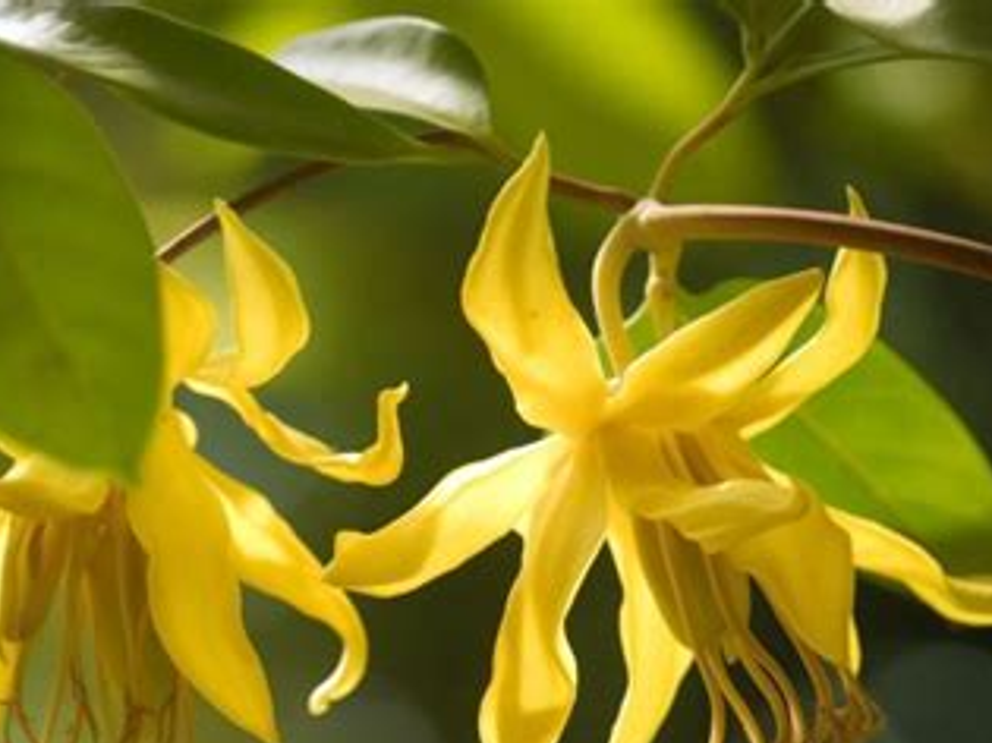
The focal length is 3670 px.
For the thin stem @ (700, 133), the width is 0.002 m.
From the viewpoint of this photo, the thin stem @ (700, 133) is 0.456 m away.
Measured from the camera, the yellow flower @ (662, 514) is 0.425 m away.
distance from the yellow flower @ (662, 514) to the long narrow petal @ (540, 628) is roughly 0.023 m
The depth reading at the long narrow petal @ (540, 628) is 0.437 m.
